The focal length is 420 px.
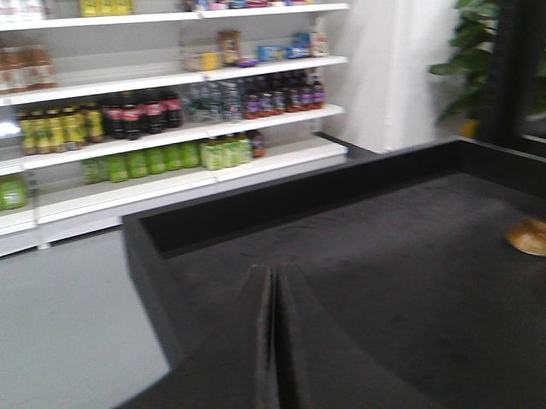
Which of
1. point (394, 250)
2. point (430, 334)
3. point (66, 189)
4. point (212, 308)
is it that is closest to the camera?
point (430, 334)

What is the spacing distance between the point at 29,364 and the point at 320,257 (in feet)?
4.504

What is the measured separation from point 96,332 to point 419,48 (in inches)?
93.93

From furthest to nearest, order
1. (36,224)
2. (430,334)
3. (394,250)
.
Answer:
(36,224) → (394,250) → (430,334)

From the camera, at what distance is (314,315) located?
0.270 ft

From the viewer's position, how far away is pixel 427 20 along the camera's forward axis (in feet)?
8.562

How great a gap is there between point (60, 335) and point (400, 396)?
1895mm

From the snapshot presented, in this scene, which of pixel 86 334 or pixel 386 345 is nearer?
pixel 386 345

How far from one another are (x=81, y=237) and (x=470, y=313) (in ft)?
7.216

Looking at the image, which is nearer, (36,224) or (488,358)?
(488,358)

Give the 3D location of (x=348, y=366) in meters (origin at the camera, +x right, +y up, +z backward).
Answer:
(0.013, -0.030, -0.072)

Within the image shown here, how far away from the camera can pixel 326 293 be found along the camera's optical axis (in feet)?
2.017

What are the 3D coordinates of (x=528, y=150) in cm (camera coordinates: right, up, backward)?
(58.9, 9.4, -97.2)

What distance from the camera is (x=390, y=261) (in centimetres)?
66.8

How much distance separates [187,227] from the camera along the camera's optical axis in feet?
2.409

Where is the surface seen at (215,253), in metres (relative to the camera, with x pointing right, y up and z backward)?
(-0.094, -0.107, -0.725)

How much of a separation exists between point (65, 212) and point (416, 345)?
213.7cm

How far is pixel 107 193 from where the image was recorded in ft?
7.793

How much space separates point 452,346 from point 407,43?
247.3cm

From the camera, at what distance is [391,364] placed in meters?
0.471

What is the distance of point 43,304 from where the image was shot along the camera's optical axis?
1.845 meters

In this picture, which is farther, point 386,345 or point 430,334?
point 430,334

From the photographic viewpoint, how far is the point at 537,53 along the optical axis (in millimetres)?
864
